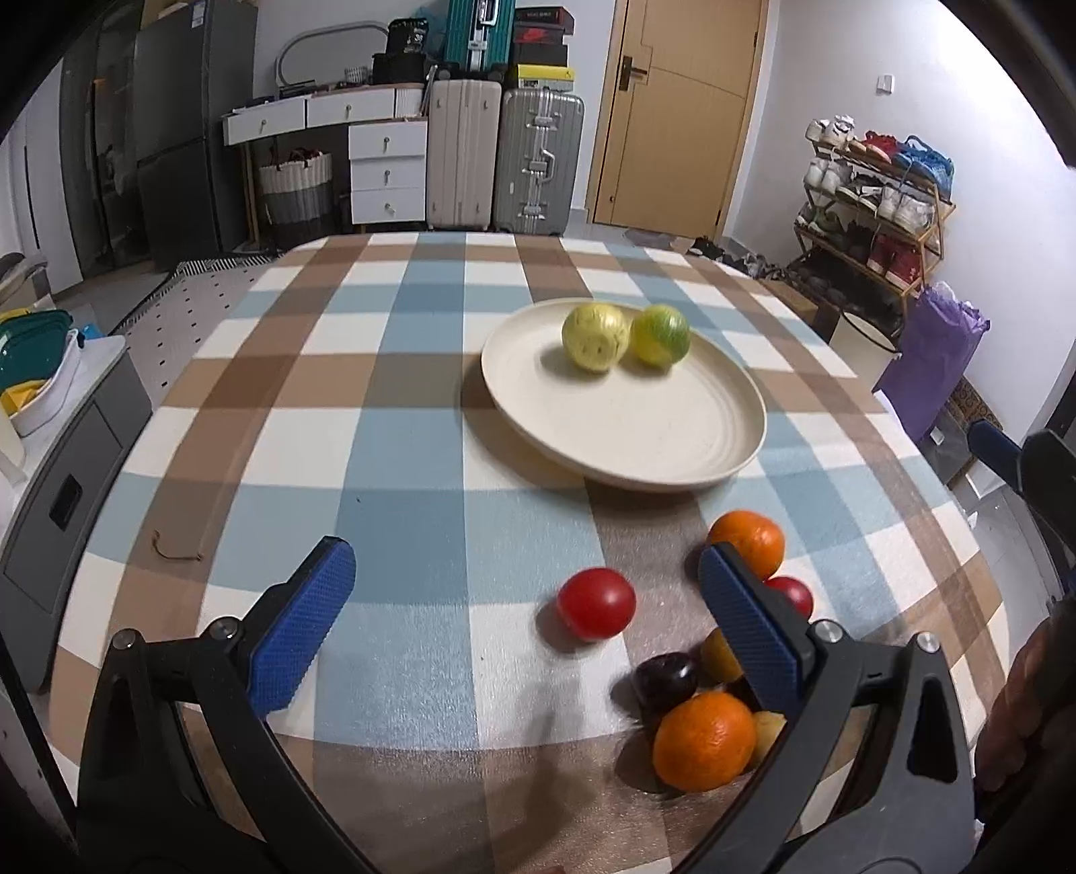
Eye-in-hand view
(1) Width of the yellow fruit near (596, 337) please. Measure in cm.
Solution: 5.3 centimetres.
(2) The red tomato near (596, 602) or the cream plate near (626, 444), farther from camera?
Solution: The cream plate.
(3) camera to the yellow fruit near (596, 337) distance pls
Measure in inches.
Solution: 11.9 inches.
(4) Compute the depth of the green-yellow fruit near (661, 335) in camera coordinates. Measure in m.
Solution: 0.323 metres.
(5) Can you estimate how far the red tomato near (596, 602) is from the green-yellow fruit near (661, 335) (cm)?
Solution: 23.1 centimetres.
